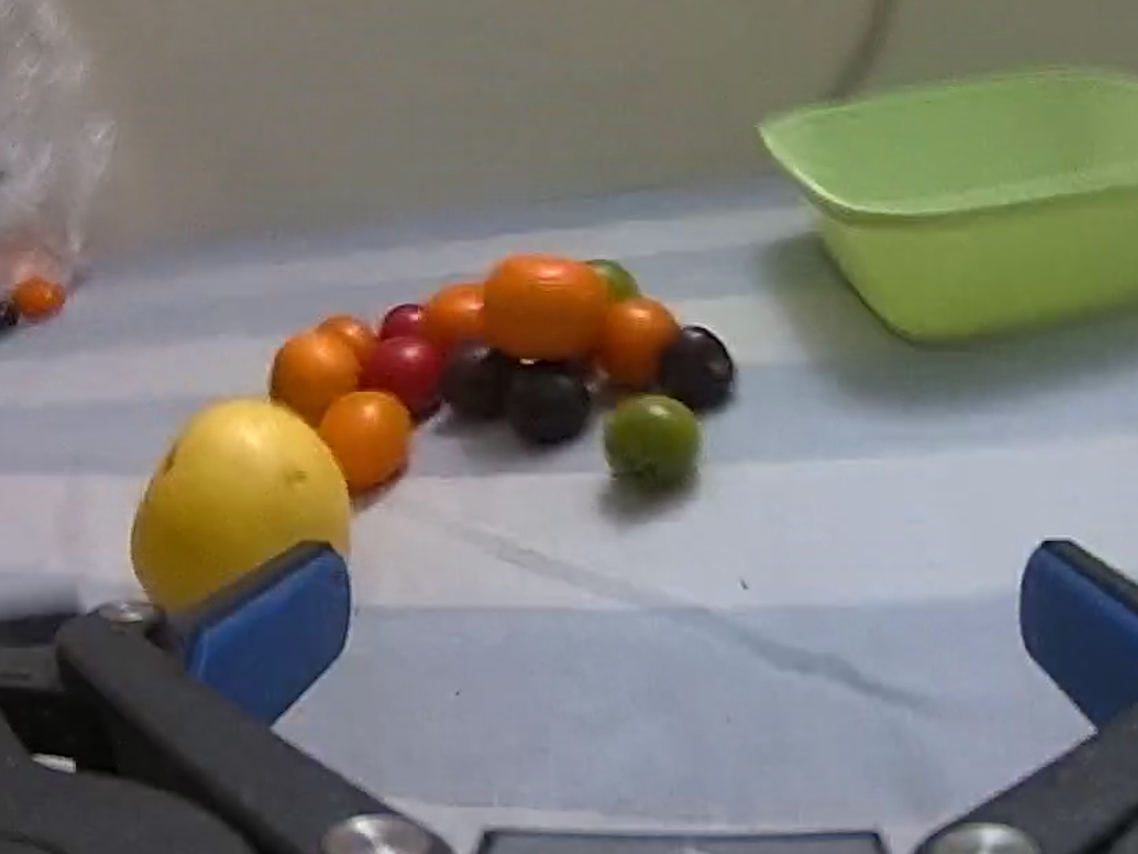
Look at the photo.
will need to grip the small green fruit at pixel column 651, row 439, how wide is it
Measure in centimetres.

2.6

Estimate depth: the green plastic basin. Measure in centimetres.

28.4

Where along the depth axis is the large yellow fruit at pixel column 240, row 501, counting from the camera? Measure in centimetres.

22.3

Camera-to-small green fruit at pixel column 651, row 439 range? Measure in centimetres.

26.8

